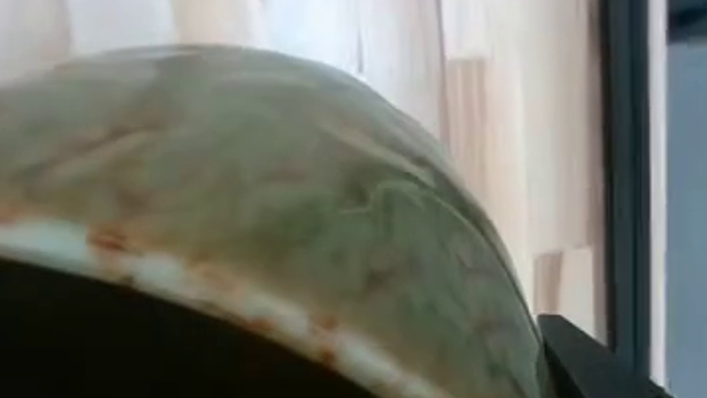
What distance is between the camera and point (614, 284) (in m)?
0.380

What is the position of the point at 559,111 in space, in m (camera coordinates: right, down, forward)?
(0.120, -0.051, 0.363)

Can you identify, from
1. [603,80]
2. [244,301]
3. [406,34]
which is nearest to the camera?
[244,301]

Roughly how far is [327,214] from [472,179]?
29.4cm

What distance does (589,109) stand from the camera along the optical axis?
36.7 cm

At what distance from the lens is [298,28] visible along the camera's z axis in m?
0.327

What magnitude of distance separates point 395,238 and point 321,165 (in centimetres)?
1.4

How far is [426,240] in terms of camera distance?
0.078 m

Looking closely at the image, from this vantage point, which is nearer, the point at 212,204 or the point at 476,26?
the point at 212,204

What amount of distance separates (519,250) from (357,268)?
1.047 feet

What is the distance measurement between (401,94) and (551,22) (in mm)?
97

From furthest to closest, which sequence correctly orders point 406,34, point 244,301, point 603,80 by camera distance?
point 603,80, point 406,34, point 244,301

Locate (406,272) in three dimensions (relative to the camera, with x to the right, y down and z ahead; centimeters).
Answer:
(0.6, 0.8, 7.0)

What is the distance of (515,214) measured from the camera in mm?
365

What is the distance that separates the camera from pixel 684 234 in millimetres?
1411

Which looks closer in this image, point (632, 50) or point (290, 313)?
point (290, 313)

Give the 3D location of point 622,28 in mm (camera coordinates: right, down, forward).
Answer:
(154, -97, 354)

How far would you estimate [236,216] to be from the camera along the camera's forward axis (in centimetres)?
6.3

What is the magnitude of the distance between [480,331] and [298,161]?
2.9 centimetres

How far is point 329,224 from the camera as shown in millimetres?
69

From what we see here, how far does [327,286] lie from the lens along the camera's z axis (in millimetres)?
60

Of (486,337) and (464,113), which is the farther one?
(464,113)

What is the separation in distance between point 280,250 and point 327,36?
28.2 centimetres
